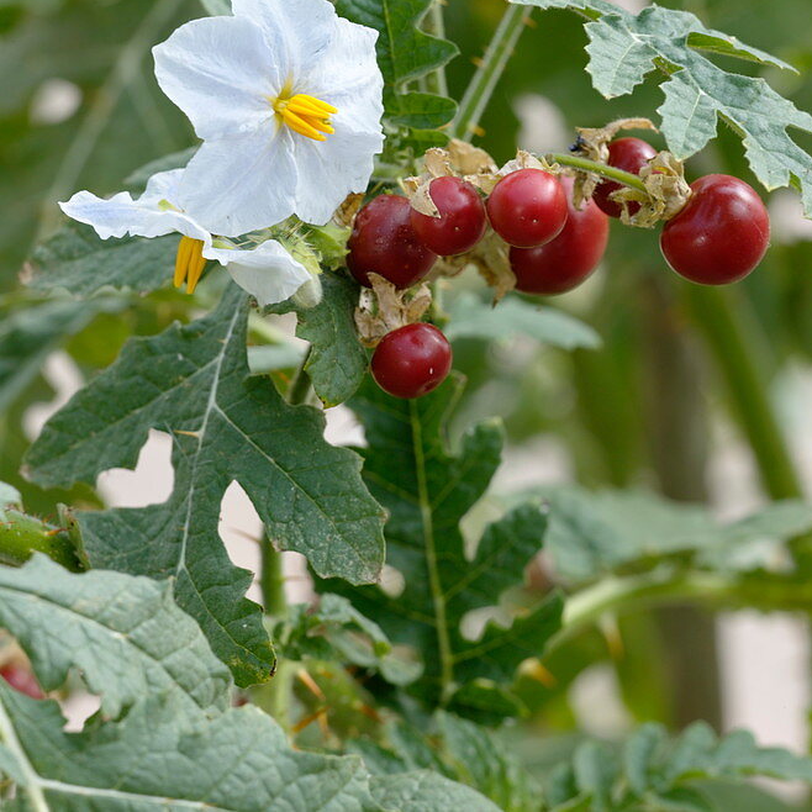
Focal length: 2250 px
camera-to-white star-shaped flower seen at column 273, row 106 distance: 354mm
real length of the cluster of red berry seen at column 538, row 243: 66mm
true width of the leaf with holes seen at column 205, row 468: 52mm
